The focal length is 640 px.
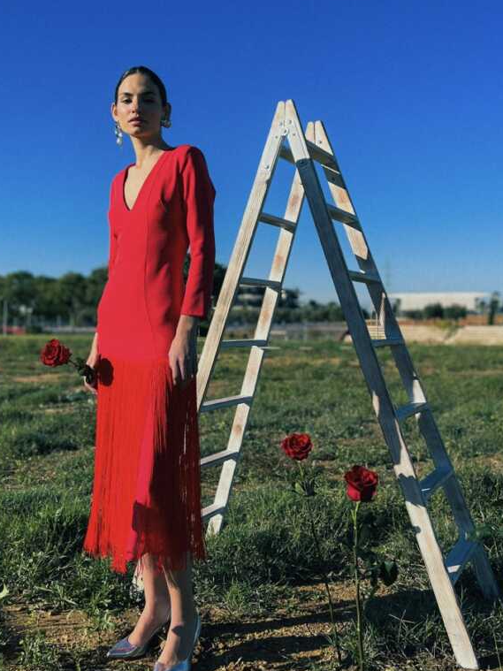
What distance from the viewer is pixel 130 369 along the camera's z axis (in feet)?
7.53

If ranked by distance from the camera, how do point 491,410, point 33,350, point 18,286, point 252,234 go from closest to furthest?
point 252,234
point 491,410
point 33,350
point 18,286

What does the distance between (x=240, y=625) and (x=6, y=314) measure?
2985 inches

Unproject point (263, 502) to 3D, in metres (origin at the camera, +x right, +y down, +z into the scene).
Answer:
(0.07, 1.02, 4.03)

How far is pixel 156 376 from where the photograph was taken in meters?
2.21

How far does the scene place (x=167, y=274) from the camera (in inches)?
88.7

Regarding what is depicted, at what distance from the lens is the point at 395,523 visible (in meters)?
3.86

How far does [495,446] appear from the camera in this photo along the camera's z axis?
608 centimetres

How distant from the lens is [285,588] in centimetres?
308

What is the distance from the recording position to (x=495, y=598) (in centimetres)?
291

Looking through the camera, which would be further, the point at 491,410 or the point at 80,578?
the point at 491,410

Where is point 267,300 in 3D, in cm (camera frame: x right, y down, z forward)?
(9, -20, 363)

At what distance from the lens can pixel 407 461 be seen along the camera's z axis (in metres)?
2.42

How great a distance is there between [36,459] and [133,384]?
4029 millimetres

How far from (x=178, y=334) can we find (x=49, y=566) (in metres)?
1.63

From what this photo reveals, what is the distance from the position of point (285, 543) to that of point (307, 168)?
188cm

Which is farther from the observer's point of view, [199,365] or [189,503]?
[199,365]

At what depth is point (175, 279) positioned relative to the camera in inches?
89.4

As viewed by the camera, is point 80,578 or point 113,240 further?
point 80,578

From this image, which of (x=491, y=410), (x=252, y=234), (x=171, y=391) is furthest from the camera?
(x=491, y=410)

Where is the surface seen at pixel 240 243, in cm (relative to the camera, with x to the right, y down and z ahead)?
(-6, -43, 298)

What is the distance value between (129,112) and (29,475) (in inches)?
150

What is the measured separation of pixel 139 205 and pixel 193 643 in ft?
5.22
